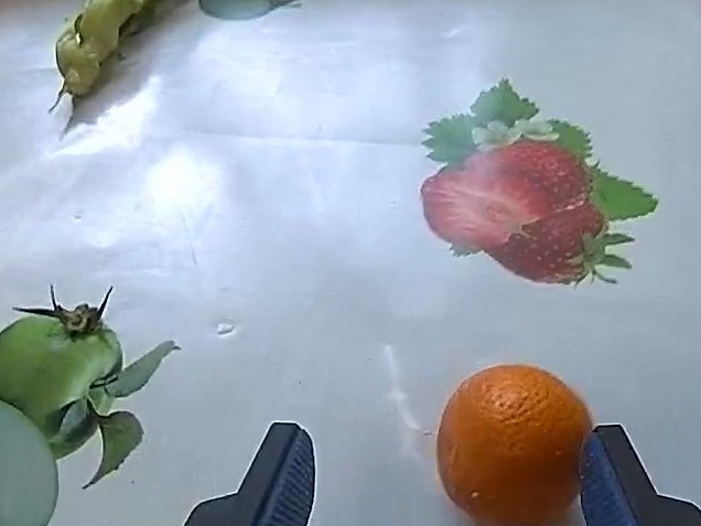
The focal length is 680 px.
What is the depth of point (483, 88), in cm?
24.9
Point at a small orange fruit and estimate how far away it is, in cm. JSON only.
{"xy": [515, 423], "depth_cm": 12.6}
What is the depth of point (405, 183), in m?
0.216
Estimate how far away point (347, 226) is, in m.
0.204
